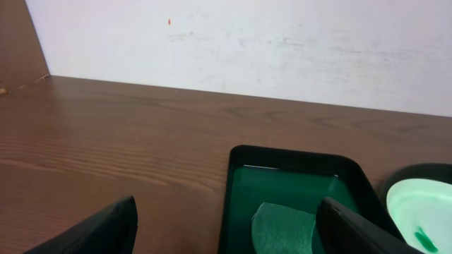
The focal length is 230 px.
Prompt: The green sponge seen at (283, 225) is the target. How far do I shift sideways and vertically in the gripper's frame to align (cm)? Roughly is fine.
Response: right by 6 centimeters, then down by 13 centimeters

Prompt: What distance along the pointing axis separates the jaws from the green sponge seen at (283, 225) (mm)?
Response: 101 millimeters

